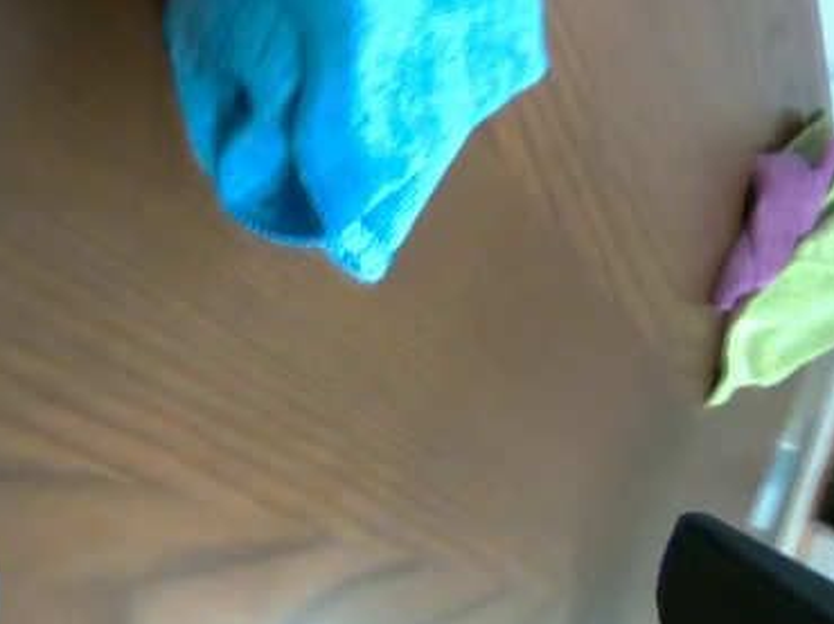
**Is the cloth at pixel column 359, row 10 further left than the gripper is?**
No.

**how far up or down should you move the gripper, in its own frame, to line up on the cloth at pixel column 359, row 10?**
Up by 5.6 centimetres.

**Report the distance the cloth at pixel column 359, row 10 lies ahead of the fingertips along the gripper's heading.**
11.8 centimetres.

